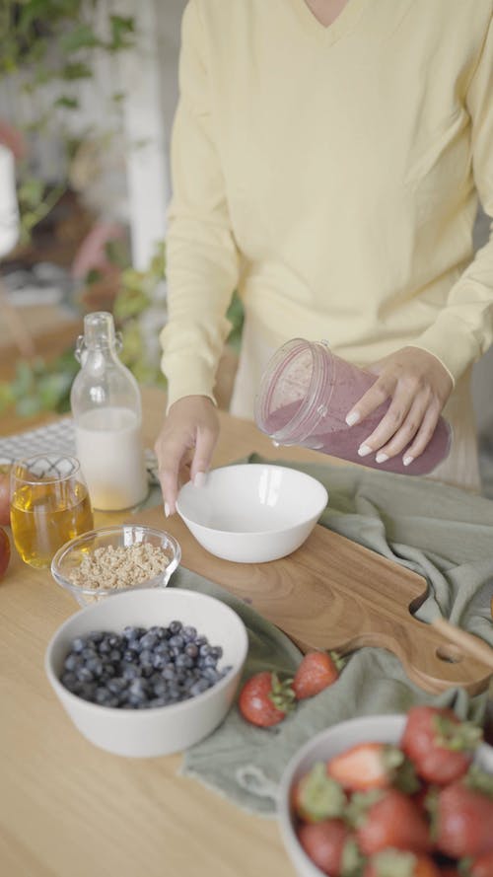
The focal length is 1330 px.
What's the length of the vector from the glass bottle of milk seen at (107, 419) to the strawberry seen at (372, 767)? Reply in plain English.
553 millimeters or so.
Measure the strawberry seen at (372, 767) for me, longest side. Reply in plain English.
About 54 millimeters.
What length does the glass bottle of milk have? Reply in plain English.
Looks like 191 millimeters.
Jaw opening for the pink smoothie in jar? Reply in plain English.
81 millimeters
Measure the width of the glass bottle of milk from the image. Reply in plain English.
Approximately 65 millimeters.
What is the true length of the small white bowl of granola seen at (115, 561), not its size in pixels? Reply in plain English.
That's around 110 millimeters.
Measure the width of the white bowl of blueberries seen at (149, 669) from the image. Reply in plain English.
Around 144 millimeters, I'd say.
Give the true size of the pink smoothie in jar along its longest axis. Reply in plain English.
Estimated 170 millimeters.
